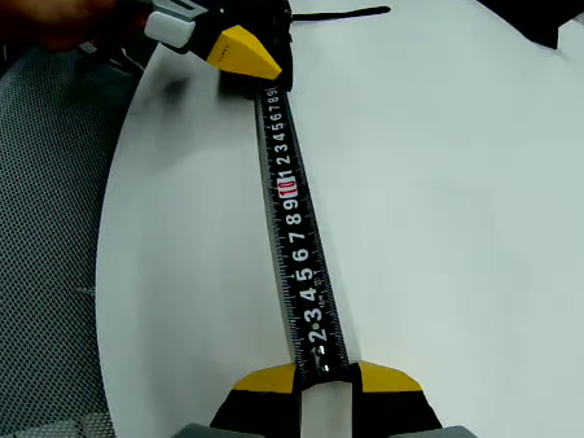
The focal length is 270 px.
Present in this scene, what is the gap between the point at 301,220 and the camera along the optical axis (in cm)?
13.9

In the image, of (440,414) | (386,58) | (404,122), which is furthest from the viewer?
(386,58)

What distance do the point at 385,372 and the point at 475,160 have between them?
14.9cm

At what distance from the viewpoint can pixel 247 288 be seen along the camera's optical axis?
14.6cm

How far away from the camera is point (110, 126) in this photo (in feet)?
0.79

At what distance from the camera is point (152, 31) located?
0.457 ft

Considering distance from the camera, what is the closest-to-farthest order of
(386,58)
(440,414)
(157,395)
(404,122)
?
(440,414), (157,395), (404,122), (386,58)

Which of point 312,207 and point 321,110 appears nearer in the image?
point 312,207

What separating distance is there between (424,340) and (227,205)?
0.451 feet

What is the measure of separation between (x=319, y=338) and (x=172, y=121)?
209 mm

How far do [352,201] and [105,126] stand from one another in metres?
0.27

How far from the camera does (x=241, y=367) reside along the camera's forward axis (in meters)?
0.13

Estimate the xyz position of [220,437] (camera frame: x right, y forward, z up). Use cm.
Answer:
(-2.1, 5.2, -5.5)

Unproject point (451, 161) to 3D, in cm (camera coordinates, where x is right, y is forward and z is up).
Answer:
(10.3, 15.5, 3.9)

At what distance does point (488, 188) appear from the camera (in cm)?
14.4

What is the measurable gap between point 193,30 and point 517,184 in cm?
24.5

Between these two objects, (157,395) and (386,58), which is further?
(386,58)

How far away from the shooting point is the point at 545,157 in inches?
5.67

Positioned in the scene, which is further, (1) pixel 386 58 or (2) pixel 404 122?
(1) pixel 386 58

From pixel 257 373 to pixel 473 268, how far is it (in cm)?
12.5

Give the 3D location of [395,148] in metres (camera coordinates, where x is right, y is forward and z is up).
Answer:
(0.066, 0.166, 0.047)

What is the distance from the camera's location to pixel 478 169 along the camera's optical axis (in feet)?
0.49

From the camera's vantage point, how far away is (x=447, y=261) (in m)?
0.13
